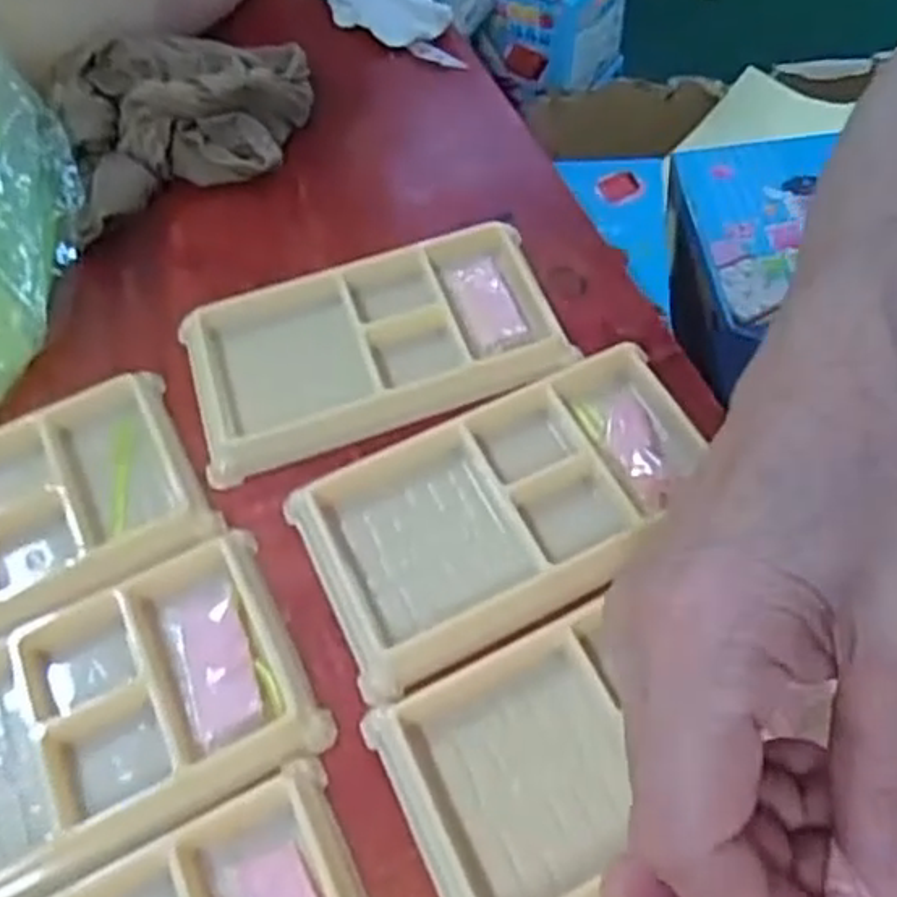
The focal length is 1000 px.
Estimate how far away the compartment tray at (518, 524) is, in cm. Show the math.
Edges: (328, 602), (690, 420)
Actual size ≈ 13.4 cm
Apparent size = √((690 − 328)² + (602 − 420)²) = 405 px
Distance from the camera = focal length × actual size / apparent size = 1000 × 13.4 / 405 = 33.1 cm
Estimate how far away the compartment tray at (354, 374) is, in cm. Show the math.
Edges: (197, 404), (539, 286)
Actual size ≈ 13.7 cm
Apparent size = √((539 − 197)² + (404 − 286)²) = 362 px
Distance from the camera = focal length × actual size / apparent size = 1000 × 13.7 / 362 = 37.8 cm
